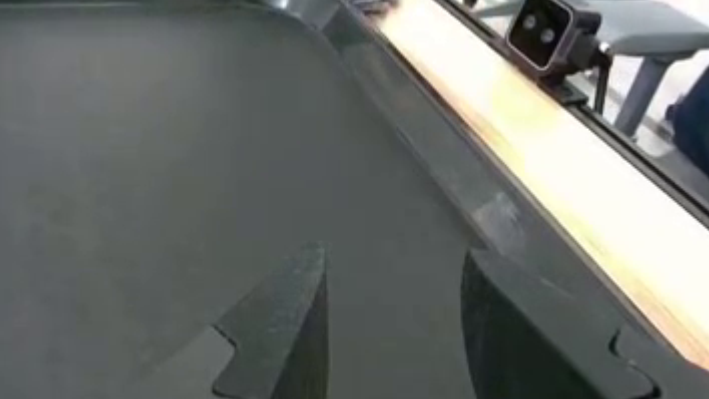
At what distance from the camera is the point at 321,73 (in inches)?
15.03

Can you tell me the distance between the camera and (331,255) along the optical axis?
0.893 feet

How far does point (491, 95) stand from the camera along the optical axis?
1.328 ft

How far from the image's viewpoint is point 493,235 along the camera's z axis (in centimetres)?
29.5

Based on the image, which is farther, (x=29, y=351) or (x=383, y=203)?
(x=383, y=203)

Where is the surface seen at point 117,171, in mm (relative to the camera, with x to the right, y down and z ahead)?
(-105, -13, 283)

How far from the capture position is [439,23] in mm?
475

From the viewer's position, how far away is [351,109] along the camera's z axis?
0.360m

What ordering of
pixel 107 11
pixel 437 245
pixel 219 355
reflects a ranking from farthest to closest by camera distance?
1. pixel 107 11
2. pixel 437 245
3. pixel 219 355

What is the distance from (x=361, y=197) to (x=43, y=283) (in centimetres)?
14.0

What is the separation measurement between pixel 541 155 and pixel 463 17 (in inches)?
6.65

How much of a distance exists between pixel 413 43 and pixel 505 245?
0.199 m

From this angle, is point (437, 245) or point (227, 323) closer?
point (227, 323)

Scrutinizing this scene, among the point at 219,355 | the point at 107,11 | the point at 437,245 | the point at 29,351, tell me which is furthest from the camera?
the point at 107,11

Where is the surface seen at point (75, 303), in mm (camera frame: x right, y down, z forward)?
(-99, 37, 229)

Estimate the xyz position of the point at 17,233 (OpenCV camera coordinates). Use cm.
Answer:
(-13.0, 1.3, 24.6)

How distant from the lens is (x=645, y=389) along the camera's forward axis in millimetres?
63

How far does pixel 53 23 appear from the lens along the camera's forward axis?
36.1 cm

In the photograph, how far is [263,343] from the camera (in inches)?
2.81

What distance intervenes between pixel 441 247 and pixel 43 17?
26.4cm

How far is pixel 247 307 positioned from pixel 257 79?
296 mm

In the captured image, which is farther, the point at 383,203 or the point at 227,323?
the point at 383,203

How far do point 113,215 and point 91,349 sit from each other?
65 millimetres
